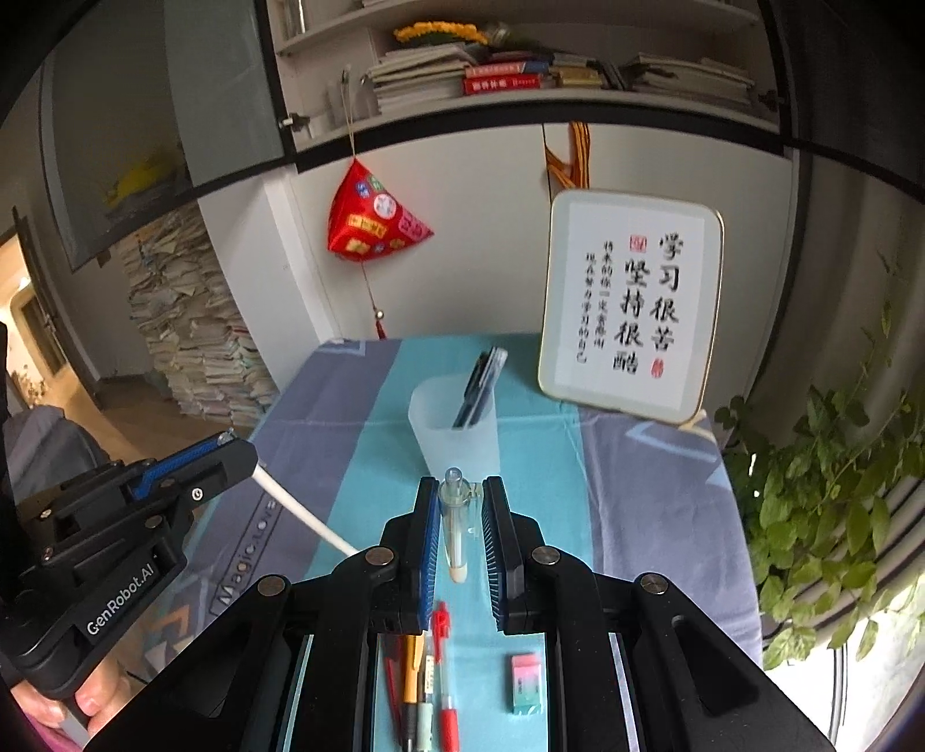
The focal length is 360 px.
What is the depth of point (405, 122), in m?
0.50
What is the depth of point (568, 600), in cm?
6.2
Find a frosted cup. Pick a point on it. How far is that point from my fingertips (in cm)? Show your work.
Where the fingertips would meet: at (463, 493), depth ~ 12.9 cm
Frosted cup: at (470, 450), depth ~ 27.8 cm
Ahead = object depth - fingertip depth = 27.8 - 12.9 = 14.9 cm
Right of the fingertips ~ 0.7 cm
Down from the fingertips ~ 0.7 cm
Distance = sqrt(ahead**2 + right**2 + down**2) = sqrt(14.9**2 + 0.7**2 + 0.7**2) = 14.9 cm
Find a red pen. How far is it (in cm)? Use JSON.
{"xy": [441, 617], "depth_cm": 23.1}
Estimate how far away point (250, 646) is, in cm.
4.5
